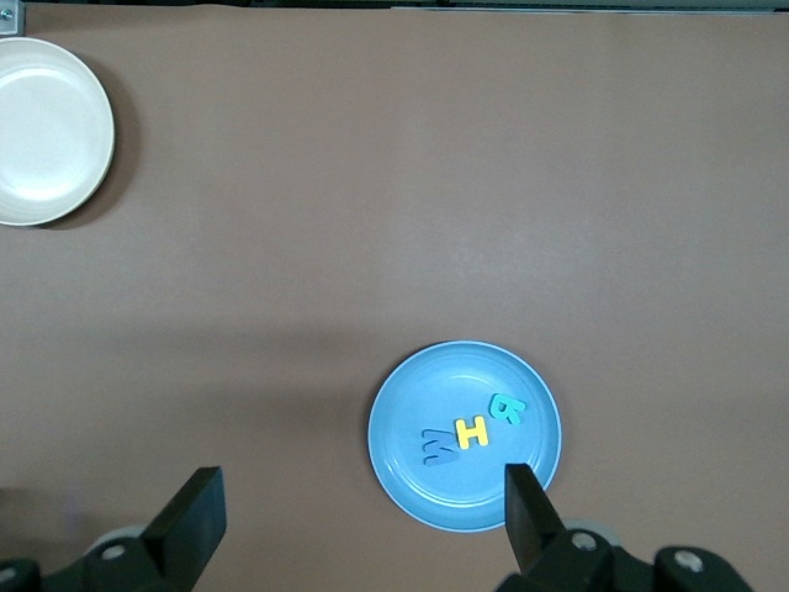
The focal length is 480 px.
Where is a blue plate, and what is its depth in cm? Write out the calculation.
Pixel: (464, 410)
Endpoints: (389, 496), (536, 373)
Size in pixels = √((536 − 389)² + (496 − 373)²) = 192 px
True size ≈ 19.8 cm
Depth = focal length × true size ÷ size in pixels = 480 × 19.8 ÷ 192 = 49.5 cm
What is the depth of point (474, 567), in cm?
51.3
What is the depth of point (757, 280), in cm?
50.3
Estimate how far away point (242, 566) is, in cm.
52.1
